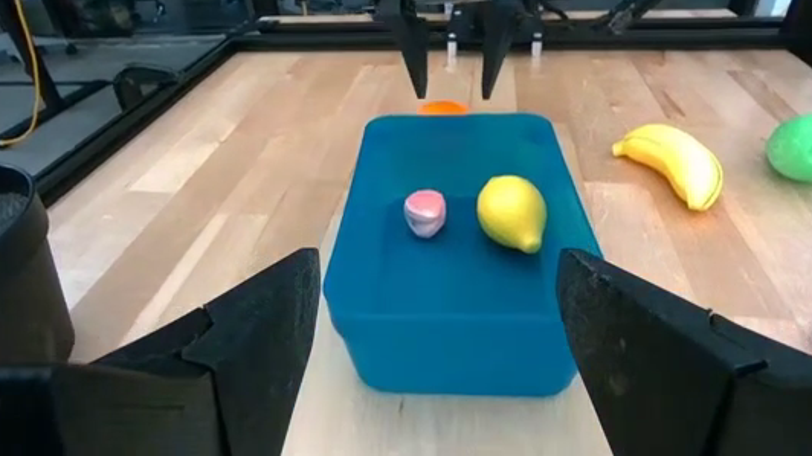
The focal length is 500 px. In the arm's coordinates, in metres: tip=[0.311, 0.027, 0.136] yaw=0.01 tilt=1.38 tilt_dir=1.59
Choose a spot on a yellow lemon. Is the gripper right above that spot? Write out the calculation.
Yellow lemon: pixel (513, 212)
Spot straight below the gripper: below the picture
Gap right in the picture ≈ 0.056 m
Gap up in the picture ≈ 0.169 m
Picture right, in the arm's axes = (cos(yaw), sin(yaw)) = (cos(0.01), sin(0.01)) = (1.000, 0.010)
Picture up, in the arm's axes = (-sin(yaw), cos(yaw)) = (-0.010, 1.000)
Move = gap right * picture right + gap up * picture up = 0.056 * (1.000, 0.010) + 0.169 * (-0.010, 1.000) = (0.054, 0.170) m
Goal = tip + move = (0.311, 0.027) + (0.054, 0.170) = (0.365, 0.197) m
Length of the move = sqrt(0.054^2 + 0.170^2) = 0.178 m
Lined up (within 0.02 m)? 0.178 >= 0.02, so no
